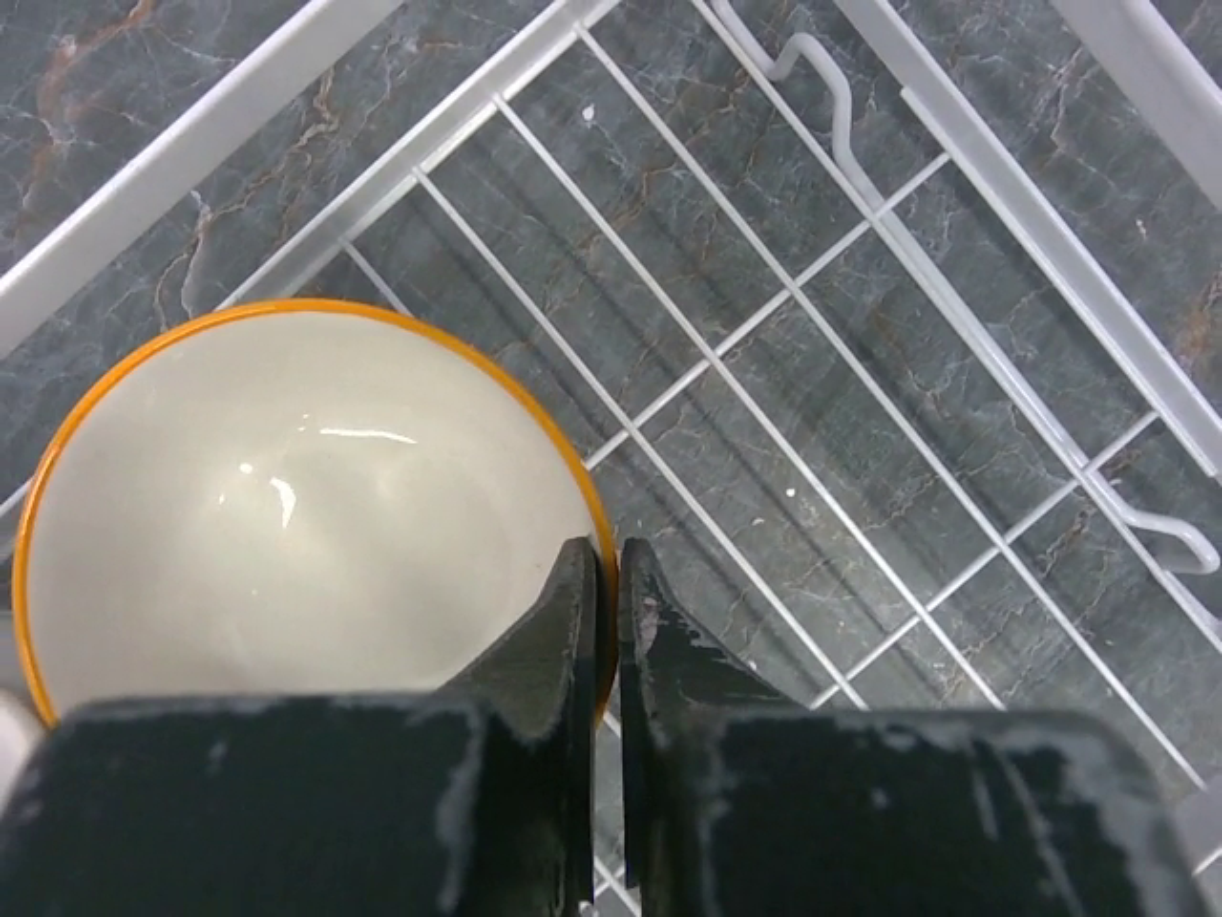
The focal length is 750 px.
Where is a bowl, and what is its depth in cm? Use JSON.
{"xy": [308, 497], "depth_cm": 17.1}
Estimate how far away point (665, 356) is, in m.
0.23
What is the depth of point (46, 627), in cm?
14.8
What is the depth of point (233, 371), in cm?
15.3
